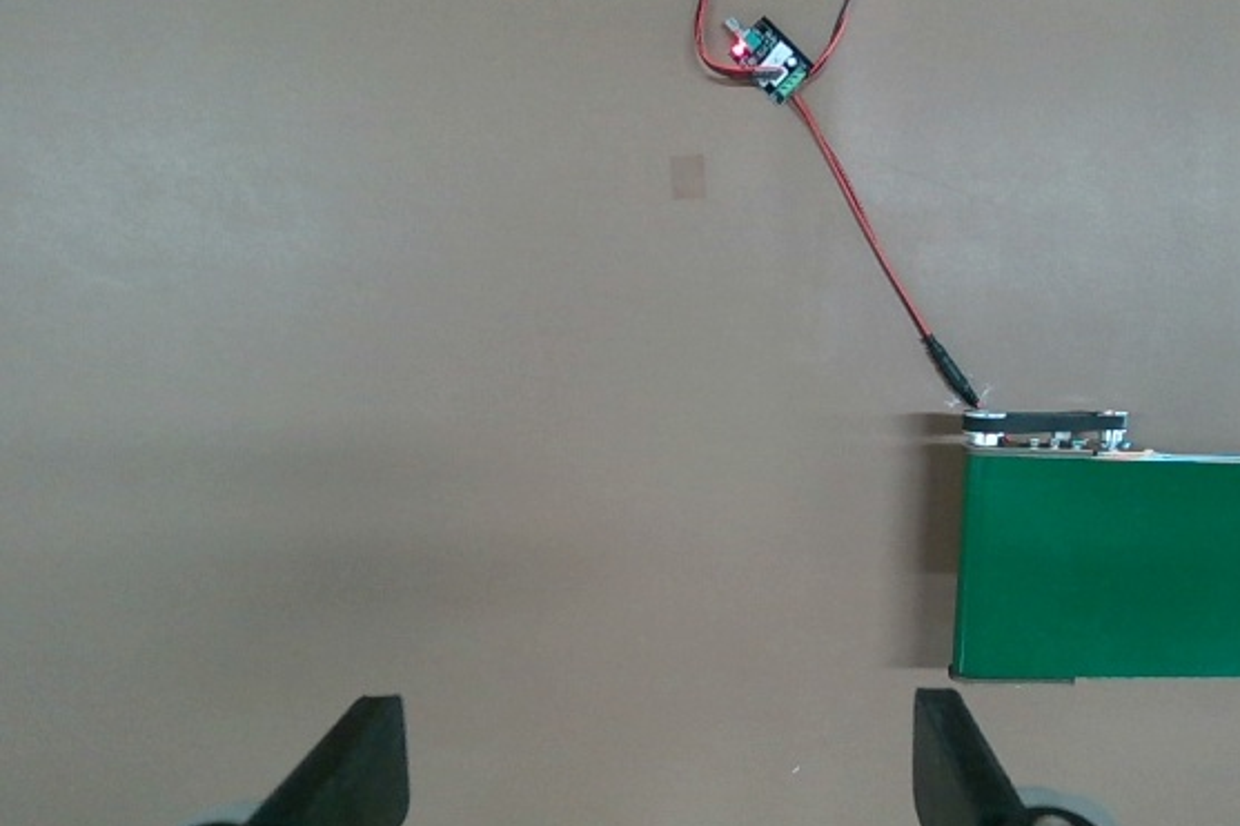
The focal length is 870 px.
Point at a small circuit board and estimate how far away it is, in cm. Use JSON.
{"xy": [760, 47], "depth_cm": 58.2}
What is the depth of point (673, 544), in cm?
61.9
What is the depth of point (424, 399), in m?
0.600
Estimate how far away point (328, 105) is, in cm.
57.7
